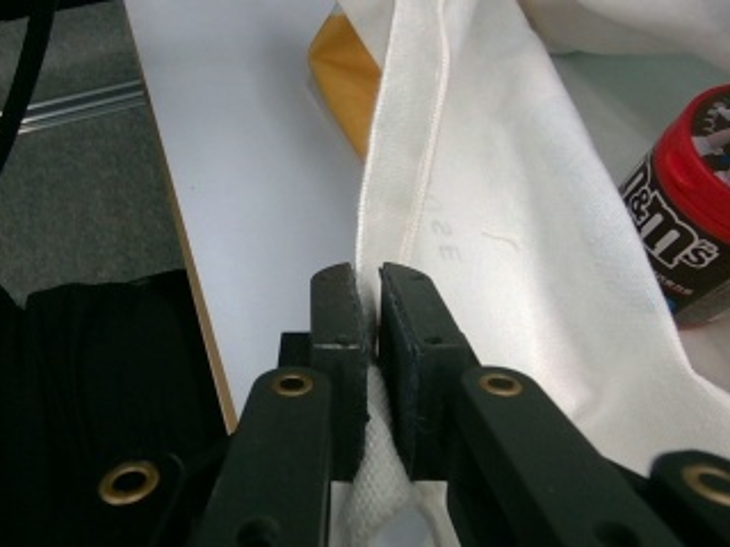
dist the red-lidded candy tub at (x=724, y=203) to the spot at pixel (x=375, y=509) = 14.8 centimetres
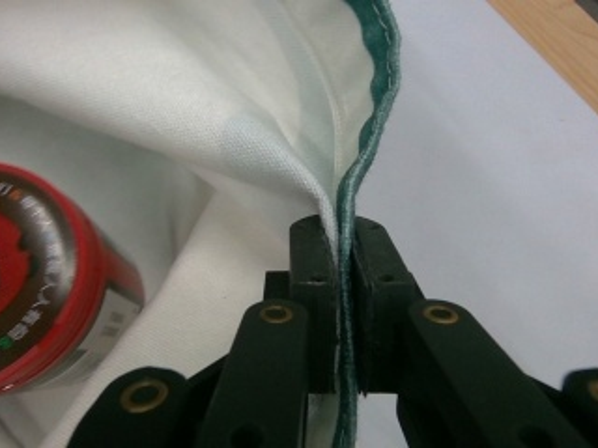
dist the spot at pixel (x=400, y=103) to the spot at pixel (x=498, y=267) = 10.4 centimetres
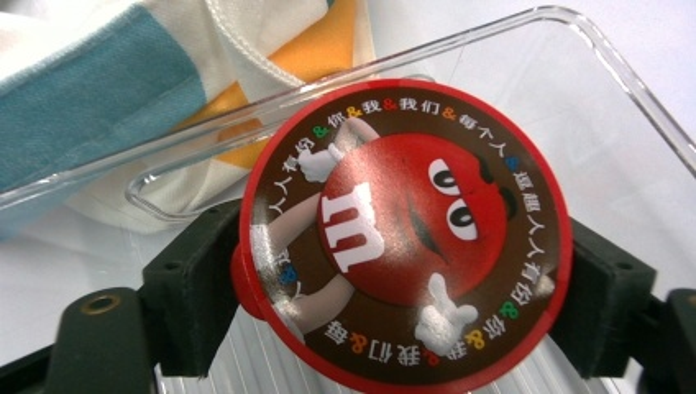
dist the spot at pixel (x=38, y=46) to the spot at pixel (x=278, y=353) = 13.3 centimetres
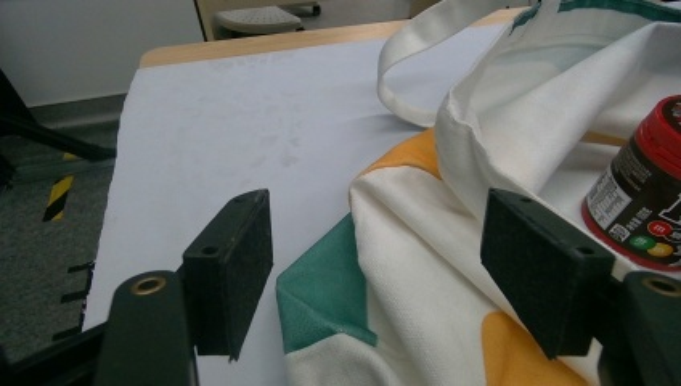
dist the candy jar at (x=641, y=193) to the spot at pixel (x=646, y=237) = 2.5 centimetres
